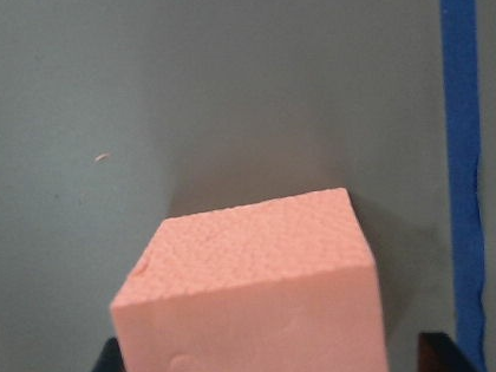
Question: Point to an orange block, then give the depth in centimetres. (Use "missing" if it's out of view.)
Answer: (261, 334), 11.8 cm

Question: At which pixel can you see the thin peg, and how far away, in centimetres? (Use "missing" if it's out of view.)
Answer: missing

